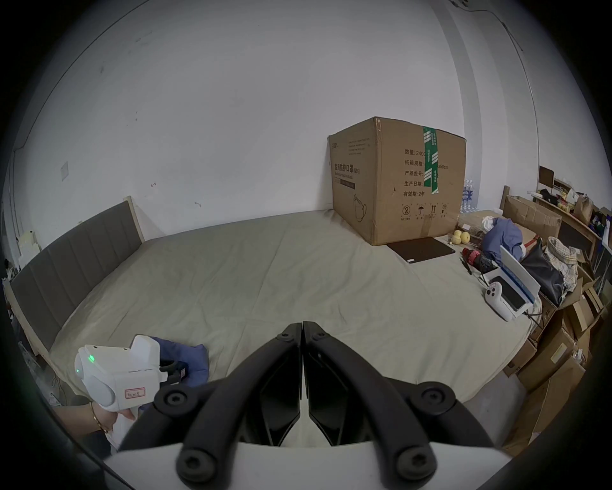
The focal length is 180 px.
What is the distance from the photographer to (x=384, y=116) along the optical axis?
95.3 centimetres

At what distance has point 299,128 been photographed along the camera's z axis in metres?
0.96

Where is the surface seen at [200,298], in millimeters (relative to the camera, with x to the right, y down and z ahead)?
(-323, 161, 478)

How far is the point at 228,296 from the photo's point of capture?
0.49m

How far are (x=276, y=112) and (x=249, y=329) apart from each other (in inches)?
44.15

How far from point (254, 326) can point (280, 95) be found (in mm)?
1187

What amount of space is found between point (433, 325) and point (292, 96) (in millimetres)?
1267

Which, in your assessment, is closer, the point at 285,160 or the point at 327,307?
the point at 327,307

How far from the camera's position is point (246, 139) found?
94.4cm

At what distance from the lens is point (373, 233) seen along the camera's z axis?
68.9cm

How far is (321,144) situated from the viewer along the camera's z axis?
40.27 inches

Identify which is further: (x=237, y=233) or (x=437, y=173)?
(x=237, y=233)

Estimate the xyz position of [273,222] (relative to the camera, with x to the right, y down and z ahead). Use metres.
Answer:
(-0.191, -0.137, 1.039)

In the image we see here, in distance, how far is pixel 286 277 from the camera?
556 mm

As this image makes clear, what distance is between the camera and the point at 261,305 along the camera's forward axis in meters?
0.45

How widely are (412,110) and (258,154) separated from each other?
1155mm

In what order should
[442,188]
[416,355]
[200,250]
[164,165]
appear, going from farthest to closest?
[164,165] → [200,250] → [442,188] → [416,355]

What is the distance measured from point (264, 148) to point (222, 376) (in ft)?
3.66

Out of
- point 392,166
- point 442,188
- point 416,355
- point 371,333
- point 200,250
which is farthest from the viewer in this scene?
point 200,250

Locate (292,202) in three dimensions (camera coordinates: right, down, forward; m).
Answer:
(-0.088, -0.283, 1.165)

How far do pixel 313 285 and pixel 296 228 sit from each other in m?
0.45

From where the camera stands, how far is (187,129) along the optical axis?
0.84m

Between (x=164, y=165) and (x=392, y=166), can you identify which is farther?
(x=164, y=165)
